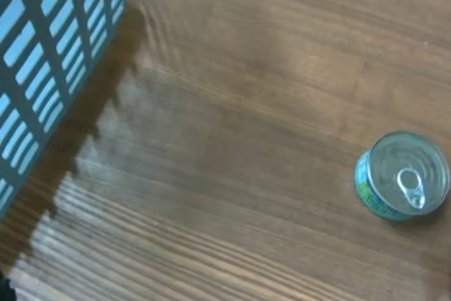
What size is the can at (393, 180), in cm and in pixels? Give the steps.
Physical size ≈ 8.1 cm
Endpoints: (360, 197), (443, 156)
Size in pixels = sqrt((443 - 360)^2 + (197 - 156)^2) = 93 px
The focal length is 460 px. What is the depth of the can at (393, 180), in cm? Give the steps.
Distance from the camera = focal length * physical size / size in pixels = 460 * 8.1 / 93 = 40.1 cm
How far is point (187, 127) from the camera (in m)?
0.42
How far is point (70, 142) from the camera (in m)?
0.40
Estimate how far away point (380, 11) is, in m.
0.49
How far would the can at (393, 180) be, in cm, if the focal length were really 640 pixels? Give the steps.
Distance from the camera = focal length * physical size / size in pixels = 640 * 8.1 / 93 = 55.7 cm
